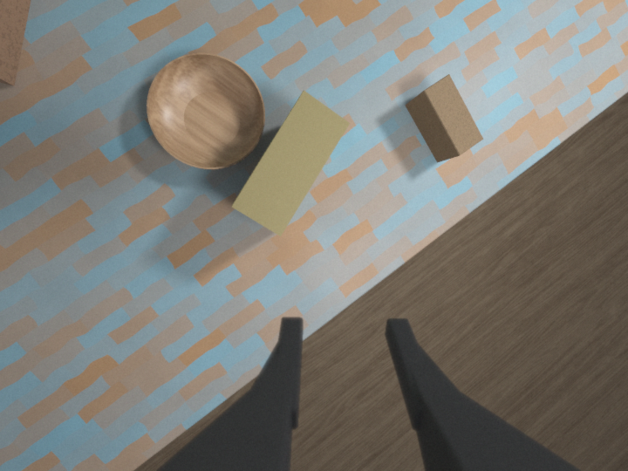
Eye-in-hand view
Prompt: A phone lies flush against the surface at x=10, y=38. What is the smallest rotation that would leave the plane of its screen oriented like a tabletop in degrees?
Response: 90

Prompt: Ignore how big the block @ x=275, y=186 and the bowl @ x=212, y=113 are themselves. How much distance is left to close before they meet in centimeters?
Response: 1.5

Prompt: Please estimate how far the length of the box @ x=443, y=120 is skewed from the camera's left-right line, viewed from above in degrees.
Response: 56

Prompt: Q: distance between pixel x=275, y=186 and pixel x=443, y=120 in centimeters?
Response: 19.5

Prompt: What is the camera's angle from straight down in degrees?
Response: 10

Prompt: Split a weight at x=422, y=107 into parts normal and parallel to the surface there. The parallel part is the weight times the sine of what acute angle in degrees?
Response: 90

